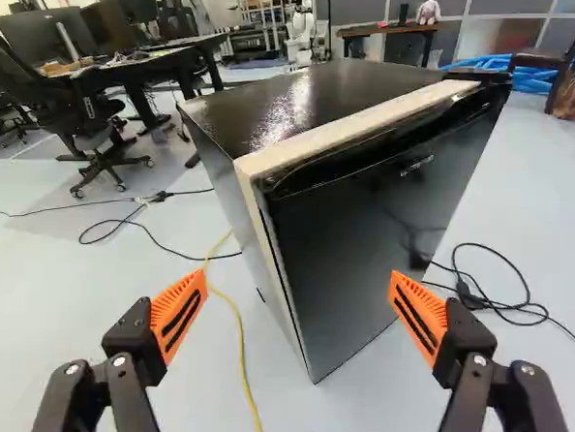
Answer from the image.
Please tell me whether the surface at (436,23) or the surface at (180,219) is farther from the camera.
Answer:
the surface at (436,23)
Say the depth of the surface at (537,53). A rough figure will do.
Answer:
roughly 212 centimetres
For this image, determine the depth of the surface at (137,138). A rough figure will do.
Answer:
roughly 275 centimetres
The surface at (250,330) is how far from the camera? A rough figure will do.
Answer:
roughly 89 centimetres
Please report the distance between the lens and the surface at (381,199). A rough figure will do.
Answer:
roughly 34 centimetres
